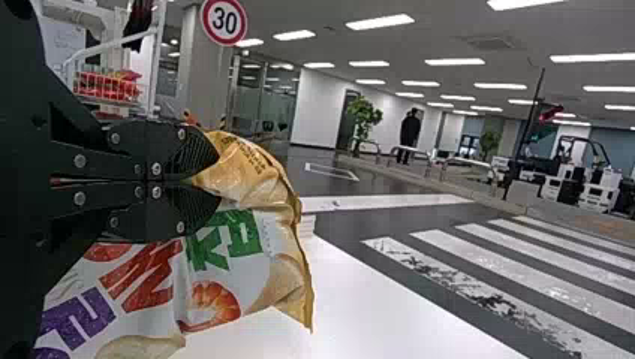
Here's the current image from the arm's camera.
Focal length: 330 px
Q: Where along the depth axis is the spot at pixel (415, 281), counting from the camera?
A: It's about 7.5 ft away.
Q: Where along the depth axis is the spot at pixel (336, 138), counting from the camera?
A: It's about 33.1 ft away.
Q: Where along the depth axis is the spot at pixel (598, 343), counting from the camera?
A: It's about 6.2 ft away.
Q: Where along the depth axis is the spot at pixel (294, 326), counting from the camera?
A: It's about 1.3 ft away.
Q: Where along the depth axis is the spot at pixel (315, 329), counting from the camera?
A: It's about 1.3 ft away.
